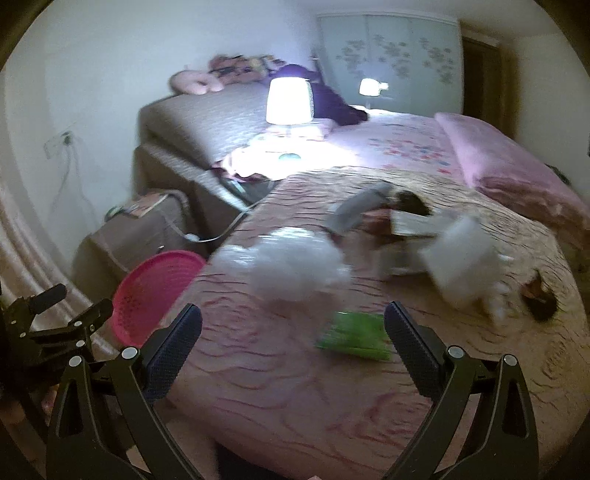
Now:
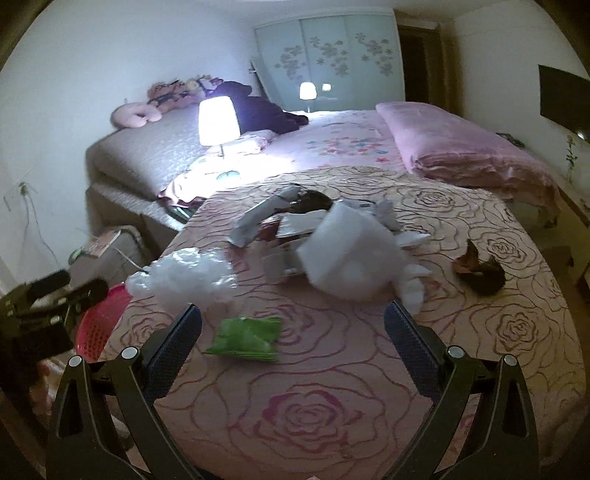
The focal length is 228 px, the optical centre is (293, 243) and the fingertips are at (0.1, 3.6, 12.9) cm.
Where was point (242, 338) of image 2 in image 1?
[361, 333]
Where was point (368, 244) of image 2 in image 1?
[485, 258]
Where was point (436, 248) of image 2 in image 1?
[507, 270]
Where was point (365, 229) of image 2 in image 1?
[489, 244]
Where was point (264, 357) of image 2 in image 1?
[379, 355]
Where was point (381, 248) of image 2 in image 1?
[489, 263]
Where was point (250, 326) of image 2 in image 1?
[366, 322]
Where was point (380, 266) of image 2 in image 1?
[482, 280]
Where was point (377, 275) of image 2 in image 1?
[480, 287]
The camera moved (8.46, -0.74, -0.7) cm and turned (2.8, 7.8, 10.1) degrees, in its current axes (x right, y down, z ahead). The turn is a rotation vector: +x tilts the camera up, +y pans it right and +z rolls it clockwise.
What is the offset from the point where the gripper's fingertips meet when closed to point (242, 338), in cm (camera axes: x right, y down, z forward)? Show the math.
Match in image 1: (361, 333)
Lens distortion: too large to triangulate
Estimated depth: about 17.3 cm
Right of the camera: about -4.2 cm
Down from the camera: about 7.8 cm
From the fingertips = (right, down, depth) - fingertips = (-4.2, 7.8, 17.3) - (0.1, 3.6, 12.9) = (-4.3, 4.2, 4.4) cm
Is that point where the fingertips would close? no
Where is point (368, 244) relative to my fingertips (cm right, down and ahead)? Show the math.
Match in image 1: (485, 258)
Lens distortion: too large to triangulate
Estimated depth: about 16.2 cm
Right of the camera: about 5.6 cm
Down from the camera: about 0.1 cm
From the fingertips = (right, down, depth) - fingertips = (5.6, 0.1, 16.2) - (0.1, 3.6, 12.9) = (5.5, -3.5, 3.3) cm
Is that point where the fingertips would close? no
